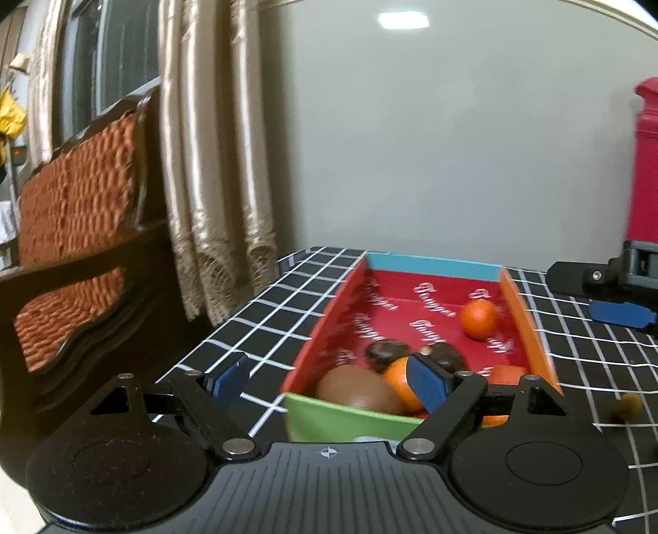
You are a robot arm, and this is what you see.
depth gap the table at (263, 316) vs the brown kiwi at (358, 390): 17 cm
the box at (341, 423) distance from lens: 15 cm
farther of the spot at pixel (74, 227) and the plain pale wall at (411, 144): the spot at pixel (74, 227)
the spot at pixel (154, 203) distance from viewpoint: 57 cm
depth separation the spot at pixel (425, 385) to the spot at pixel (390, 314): 23 cm
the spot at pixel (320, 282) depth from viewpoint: 43 cm
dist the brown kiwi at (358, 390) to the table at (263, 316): 20 cm
